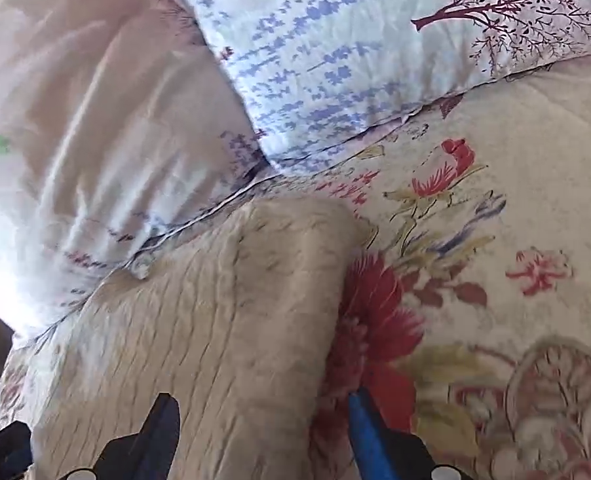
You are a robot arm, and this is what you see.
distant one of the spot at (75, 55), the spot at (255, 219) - The spot at (75, 55).
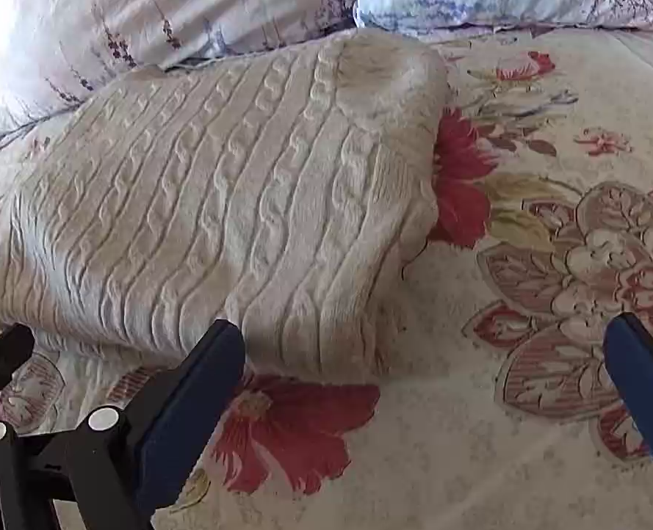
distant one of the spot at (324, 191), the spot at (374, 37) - The spot at (374, 37).
